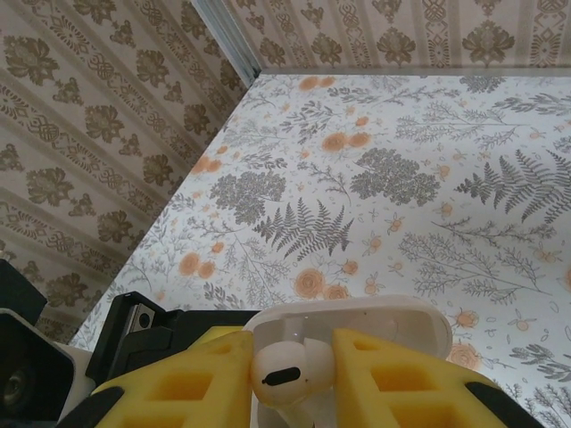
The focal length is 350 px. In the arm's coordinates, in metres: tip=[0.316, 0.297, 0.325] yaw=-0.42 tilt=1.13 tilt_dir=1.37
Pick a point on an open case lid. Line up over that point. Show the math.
Open case lid: at (393, 316)
Where the gripper would land: (292, 346)
Offset right in the image ≈ 0.026 m
Offset up in the image ≈ 0.007 m
Image right, in the arm's axes = (cos(yaw), sin(yaw)) = (cos(-0.42), sin(-0.42)) = (0.913, -0.408)
Image up, in the arm's axes = (-sin(yaw), cos(yaw)) = (0.408, 0.913)
Move = offset right * image right + offset up * image up = 0.026 * (0.913, -0.408) + 0.007 * (0.408, 0.913) = (0.027, -0.004) m
New position = tip + move = (0.316, 0.297) + (0.027, -0.004) = (0.343, 0.293) m
Length of the move = sqrt(0.027^2 + (-0.004)^2) = 0.027 m
Lined up already (within 0.02 m)? 0.027 >= 0.02, so no
